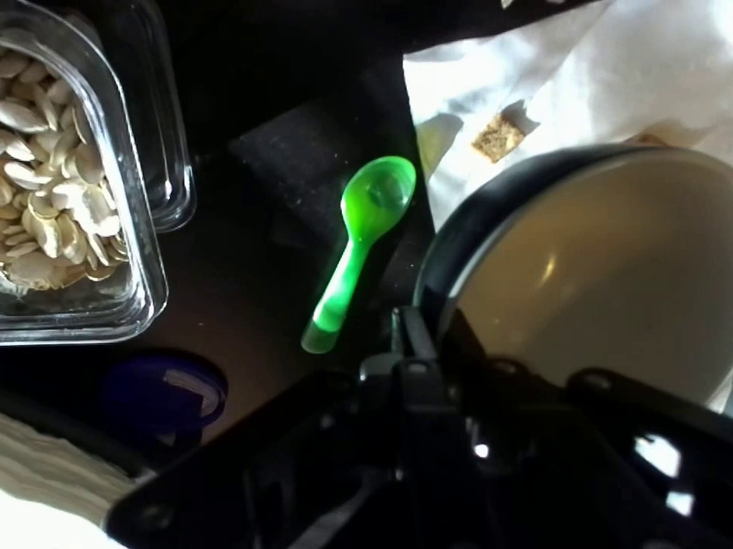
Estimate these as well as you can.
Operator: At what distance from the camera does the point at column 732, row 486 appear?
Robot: about 101 millimetres
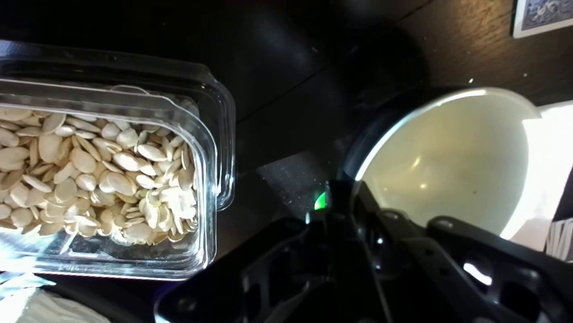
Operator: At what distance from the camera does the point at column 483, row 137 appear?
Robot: about 176 millimetres
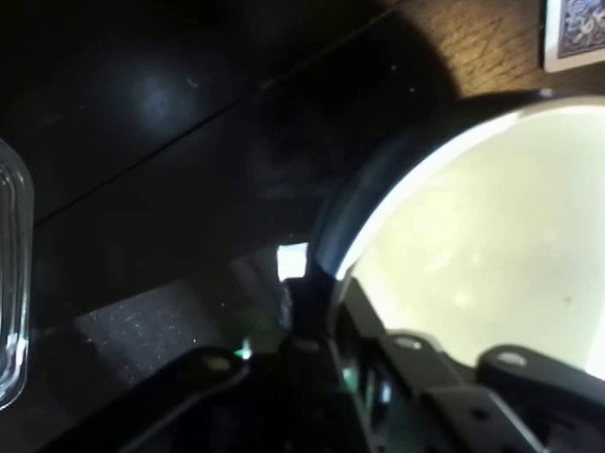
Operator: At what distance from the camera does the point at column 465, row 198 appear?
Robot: about 195 millimetres
